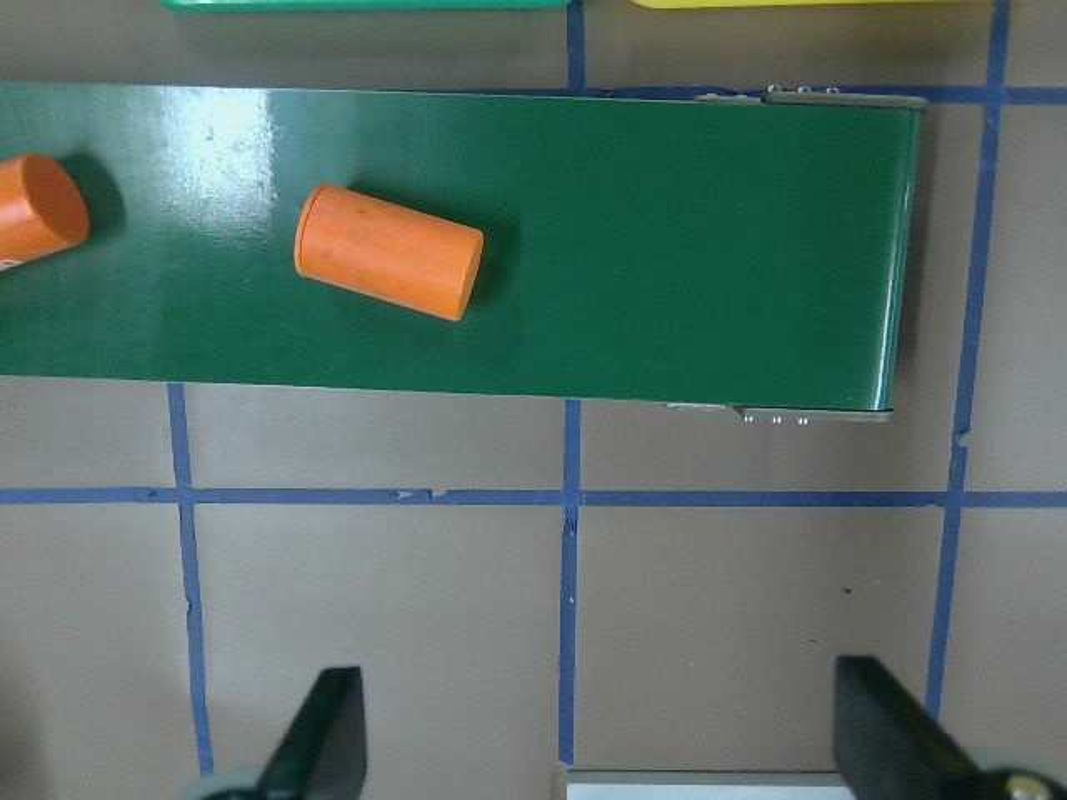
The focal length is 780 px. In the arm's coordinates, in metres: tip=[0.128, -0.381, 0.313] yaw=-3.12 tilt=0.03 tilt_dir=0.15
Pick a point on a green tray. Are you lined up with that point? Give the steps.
Green tray: pixel (687, 250)
Spot straight below the gripper: (571, 434)
Gap right in the picture ≈ 0.059 m
Gap up in the picture ≈ 0.105 m
Picture right, in the arm's axes = (cos(yaw), sin(yaw)) = (cos(-3.12), sin(-3.12)) = (-1.000, -0.022)
Picture up, in the arm's axes = (-sin(yaw), cos(yaw)) = (0.022, -1.000)
Move = gap right · picture right + gap up · picture up = 0.059 · (-1.000, -0.022) + 0.105 · (0.022, -1.000) = (-0.057, -0.106) m
New position = tip + move = (0.128, -0.381) + (-0.057, -0.106) = (0.071, -0.487) m
Length of the move = √((-0.057)² + (-0.106)²) = 0.120 m
Lined up (within 0.02 m)? 0.120 ≥ 0.02, so no
